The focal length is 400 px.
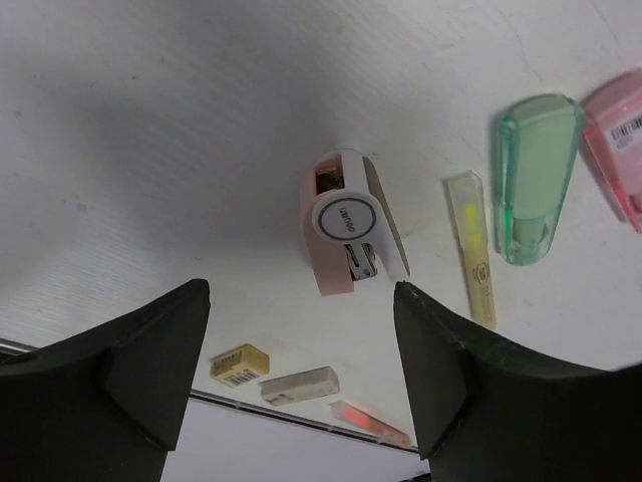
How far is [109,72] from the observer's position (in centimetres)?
12.8

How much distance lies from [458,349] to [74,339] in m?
0.085

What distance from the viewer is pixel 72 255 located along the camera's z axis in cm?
18.7

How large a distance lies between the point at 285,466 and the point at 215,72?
0.420 m

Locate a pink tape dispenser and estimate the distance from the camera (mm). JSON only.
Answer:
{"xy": [346, 222], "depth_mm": 143}

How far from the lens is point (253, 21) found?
0.120 m

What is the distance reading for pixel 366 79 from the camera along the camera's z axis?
134 millimetres

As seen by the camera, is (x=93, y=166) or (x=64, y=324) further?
(x=64, y=324)

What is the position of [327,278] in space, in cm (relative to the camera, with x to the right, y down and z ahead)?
(0.6, 1.5, 17.3)

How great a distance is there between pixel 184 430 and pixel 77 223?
0.239 metres

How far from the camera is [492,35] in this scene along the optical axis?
125 millimetres

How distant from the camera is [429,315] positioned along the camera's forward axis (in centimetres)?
10.4

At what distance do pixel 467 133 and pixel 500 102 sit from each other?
1.5 cm

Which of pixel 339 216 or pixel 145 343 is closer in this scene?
pixel 145 343

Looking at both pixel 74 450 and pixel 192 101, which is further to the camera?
pixel 192 101

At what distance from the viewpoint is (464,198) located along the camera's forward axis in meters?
0.165

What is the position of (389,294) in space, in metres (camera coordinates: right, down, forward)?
(0.042, 0.028, 0.219)

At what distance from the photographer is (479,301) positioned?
21.3 cm
